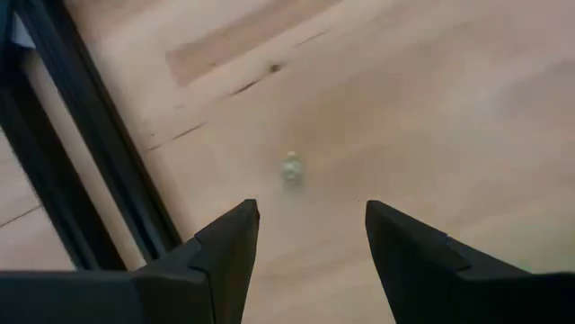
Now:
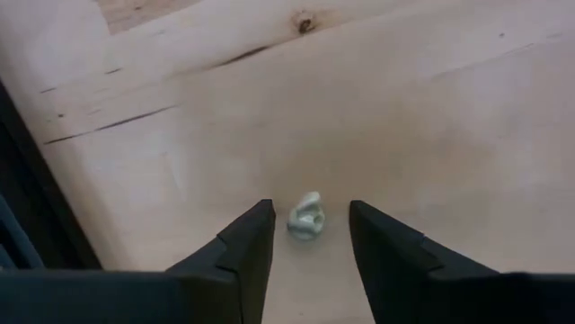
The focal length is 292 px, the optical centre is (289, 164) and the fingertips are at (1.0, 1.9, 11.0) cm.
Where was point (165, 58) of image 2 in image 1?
[205, 95]
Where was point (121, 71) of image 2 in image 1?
[183, 105]
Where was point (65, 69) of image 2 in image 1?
[155, 109]
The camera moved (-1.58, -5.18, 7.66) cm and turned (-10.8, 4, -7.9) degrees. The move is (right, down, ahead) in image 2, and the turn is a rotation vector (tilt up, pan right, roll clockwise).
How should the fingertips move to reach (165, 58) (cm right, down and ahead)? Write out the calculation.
Same point in image 1: (205, 95)
Lens distortion: small
Without the rotation = (205, 95) rotated by (10.8, -4, 7.9) degrees = (191, 17)
Disparity in y = 17 - 58 = -41 px
Pixels from centre = 17 - 164 = -147 px
Depth = (focal length * move down - pixels from centre * move ahead) / disparity = (292 * (-5.18) - (-147) * 7.66) / (-41) = (-1512.56 - (-1126.02)) / (-41) = -386.54 / (-41) = 9.4 cm
Right of the camera = (x - centre x) * depth / focal length = (165 - 289) * 9.4 / 292 = -4.0 cm
Down from the camera = (y - centre y) * depth / focal length = (58 - 164) * 9.4 / 292 = -3.4 cm
From the fingertips = (right, down, depth) - fingertips = (-4.0, -3.4, 9.4) - (1.0, 1.9, 11.0) = (-5.0, -5.3, -1.6) cm
If I closed now, would that point be between the fingertips? no
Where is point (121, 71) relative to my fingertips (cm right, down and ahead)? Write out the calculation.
Same point in image 1: (183, 105)
Lens distortion: small
Without the rotation = (183, 105) rotated by (10.8, -4, 7.9) degrees = (166, 25)
Disparity in y = 25 - 71 = -46 px
Pixels from centre = 25 - 164 = -139 px
Depth = (focal length * move down - pixels from centre * move ahead) / disparity = (292 * (-5.18) - (-139) * 7.66) / (-46) = (-1512.56 - (-1064.74)) / (-46) = -447.82 / (-46) = 9.7 cm
Right of the camera = (x - centre x) * depth / focal length = (121 - 289) * 9.7 / 292 = -5.6 cm
Down from the camera = (y - centre y) * depth / focal length = (71 - 164) * 9.7 / 292 = -3.1 cm
From the fingertips = (right, down, depth) - fingertips = (-5.6, -3.1, 9.7) - (1.0, 1.9, 11.0) = (-6.6, -5.0, -1.3) cm
If I closed now, would that point be between the fingertips? no
